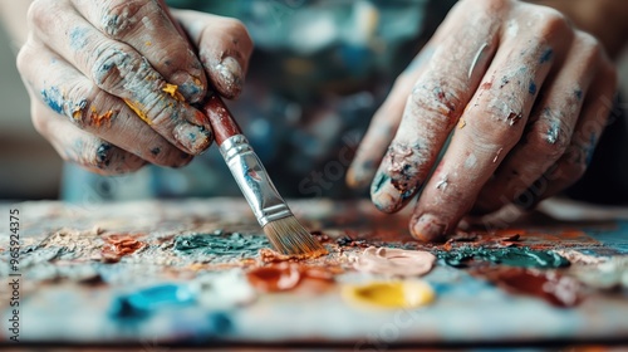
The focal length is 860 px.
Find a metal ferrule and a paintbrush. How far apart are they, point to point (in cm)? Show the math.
Metal ferrule: at (254, 180), depth ≈ 33.8 cm
Paintbrush: at (258, 185), depth ≈ 33.8 cm
Offset across the image ≈ 0.3 cm
Depth offset = 33.8 - 33.8 = 0.0 cm
Distance = √(offset across the image² + depth offset²) = √(0.3² + 0.0²) = 0.3 cm
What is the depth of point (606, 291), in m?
0.283
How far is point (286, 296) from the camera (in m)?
0.282
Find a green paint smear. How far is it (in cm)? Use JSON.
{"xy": [504, 257], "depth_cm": 32.1}
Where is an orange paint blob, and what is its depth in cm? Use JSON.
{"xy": [286, 275], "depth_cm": 29.9}
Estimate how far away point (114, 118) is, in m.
0.348
